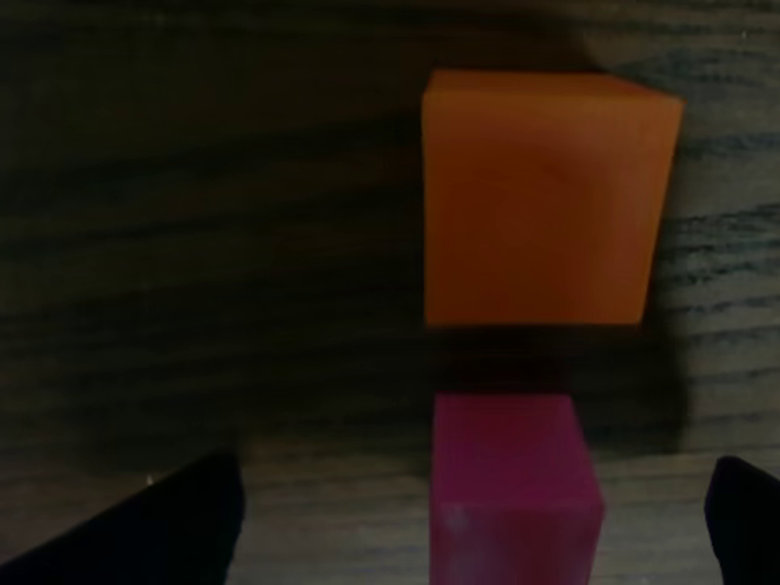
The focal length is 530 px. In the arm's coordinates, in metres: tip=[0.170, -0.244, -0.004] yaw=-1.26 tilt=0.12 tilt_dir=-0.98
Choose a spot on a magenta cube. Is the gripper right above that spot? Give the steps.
Magenta cube: pixel (512, 486)
Spot straight below the gripper: (469, 488)
Offset right in the image ~ 0.006 m
Offset up in the image ~ 0.014 m
Image right, in the arm's axes = (cos(yaw), sin(yaw)) = (cos(-1.26), sin(-1.26)) = (0.306, -0.952)
Image up, in the arm's axes = (-sin(yaw), cos(yaw)) = (0.952, 0.306)
Move = offset right * image right + offset up * image up = 0.006 * (0.306, -0.952) + 0.014 * (0.952, 0.306) = (0.015, -0.001) m
New position = tip + move = (0.170, -0.244) + (0.015, -0.001) = (0.185, -0.245) m
Length of the move = sqrt(0.015**2 + (-0.001)**2) = 0.015 m
Lined up (within 0.02 m)? 0.015 < 0.02, so yes
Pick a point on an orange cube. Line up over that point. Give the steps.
Orange cube: pixel (546, 194)
Spot straight below the gripper: (469, 488)
Offset right in the image ~ 0.008 m
Offset up in the image ~ 0.060 m
Image right, in the arm's axes = (cos(yaw), sin(yaw)) = (cos(-1.26), sin(-1.26)) = (0.306, -0.952)
Image up, in the arm's axes = (-sin(yaw), cos(yaw)) = (0.952, 0.306)
Move = offset right * image right + offset up * image up = 0.008 * (0.306, -0.952) + 0.060 * (0.952, 0.306) = (0.060, 0.011) m
New position = tip + move = (0.170, -0.244) + (0.060, 0.011) = (0.230, -0.233) m
Length of the move = sqrt(0.060**2 + 0.011**2) = 0.061 m
Lined up before the move (within 0.02 m)? 0.061 >= 0.02, so no
